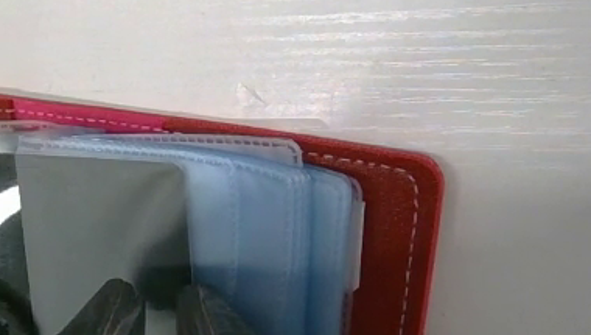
Q1. Is pixel (445, 271) less than 0.2 m away from where the picture was taken?
A1. yes

Q2. Is pixel (531, 228) less than 0.2 m away from where the picture was taken?
A2. yes

Q3. Is pixel (377, 282) less than 0.25 m away from where the picture was taken?
A3. yes

